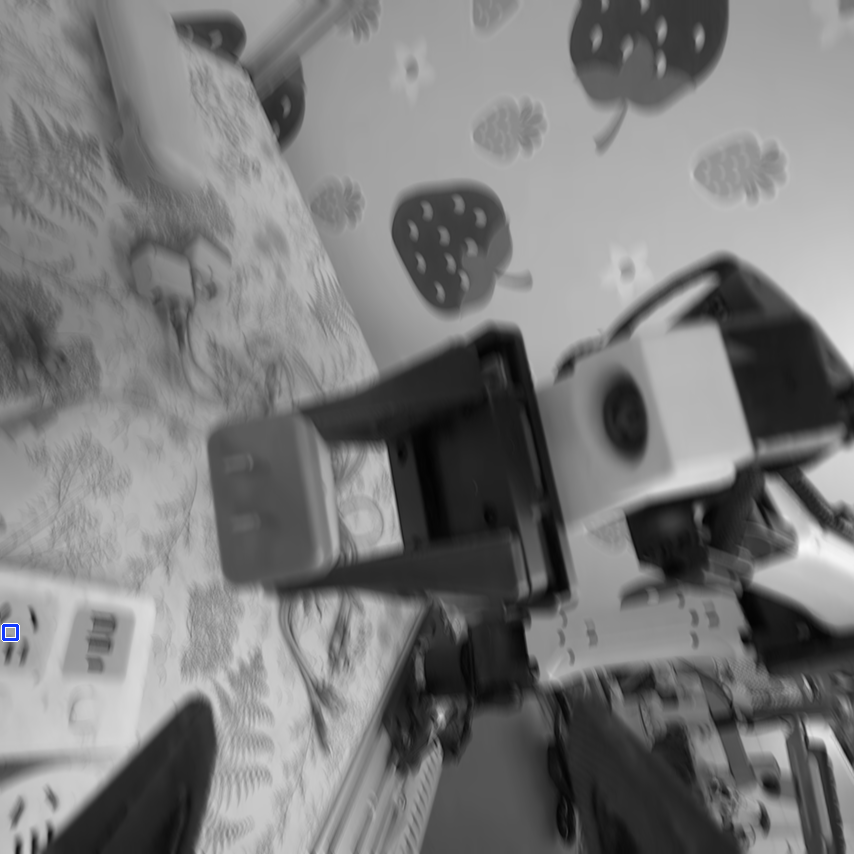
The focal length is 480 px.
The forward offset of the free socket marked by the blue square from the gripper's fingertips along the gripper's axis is 11.0 centimeters.
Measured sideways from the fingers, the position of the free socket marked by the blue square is 18.4 centimeters to the left.
